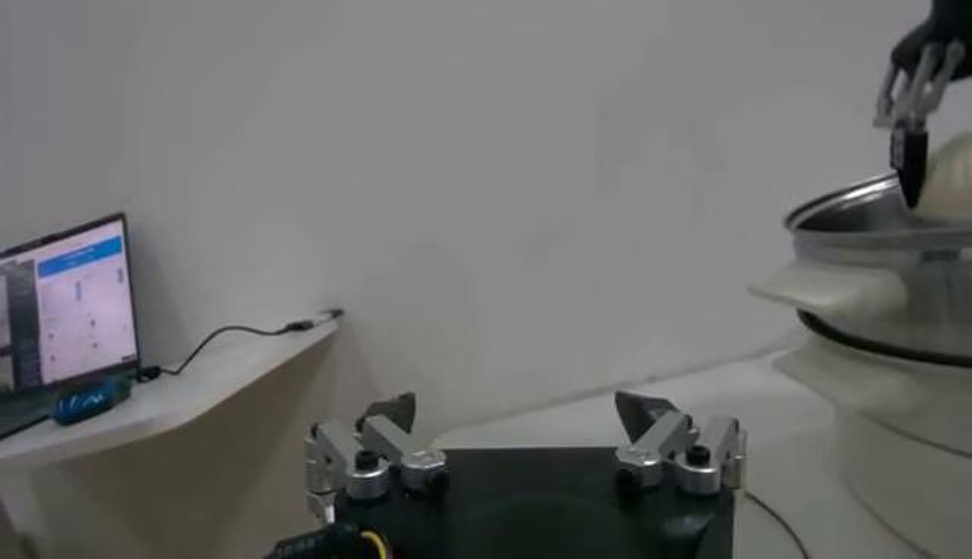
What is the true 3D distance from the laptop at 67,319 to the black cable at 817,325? 953 millimetres
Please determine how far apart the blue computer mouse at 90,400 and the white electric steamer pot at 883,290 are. 672 millimetres
